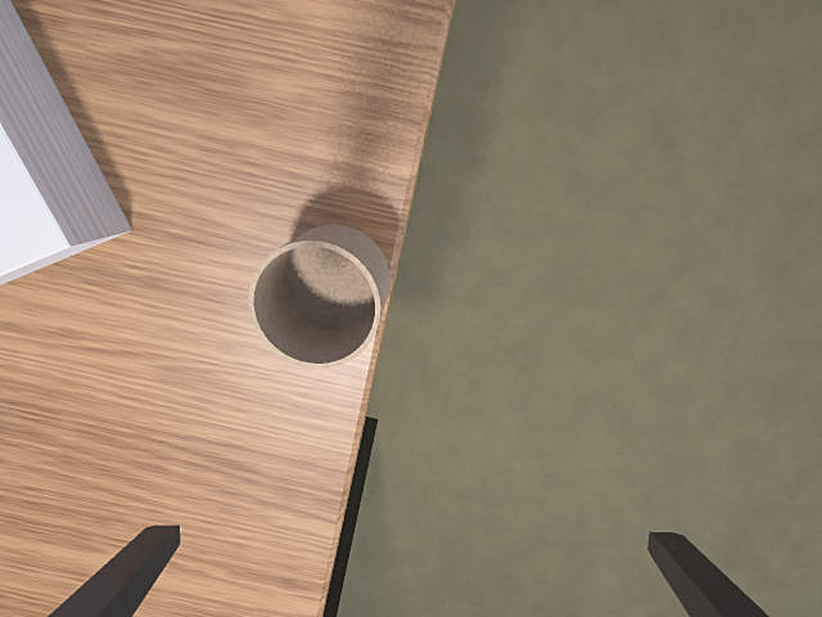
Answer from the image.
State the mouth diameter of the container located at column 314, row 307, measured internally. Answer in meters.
0.033

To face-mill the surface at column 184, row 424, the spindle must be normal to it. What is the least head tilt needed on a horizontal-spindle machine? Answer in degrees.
90

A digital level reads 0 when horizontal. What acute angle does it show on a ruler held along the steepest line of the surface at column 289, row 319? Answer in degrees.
90

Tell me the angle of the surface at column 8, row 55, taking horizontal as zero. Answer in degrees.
90

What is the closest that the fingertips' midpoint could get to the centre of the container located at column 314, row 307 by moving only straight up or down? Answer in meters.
0.038

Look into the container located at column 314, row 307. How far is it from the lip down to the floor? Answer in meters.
0.029

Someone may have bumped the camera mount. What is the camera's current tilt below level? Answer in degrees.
73

